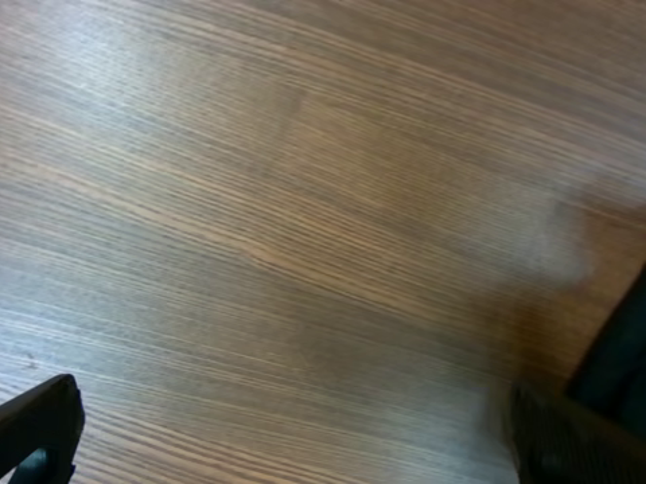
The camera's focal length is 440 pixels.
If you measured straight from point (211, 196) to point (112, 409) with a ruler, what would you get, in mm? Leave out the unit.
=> 148
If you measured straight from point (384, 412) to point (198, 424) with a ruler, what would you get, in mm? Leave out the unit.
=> 120
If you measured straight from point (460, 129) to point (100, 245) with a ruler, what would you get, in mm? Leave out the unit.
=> 213
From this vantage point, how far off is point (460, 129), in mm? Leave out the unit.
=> 250
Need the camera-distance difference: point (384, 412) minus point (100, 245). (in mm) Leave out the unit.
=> 49
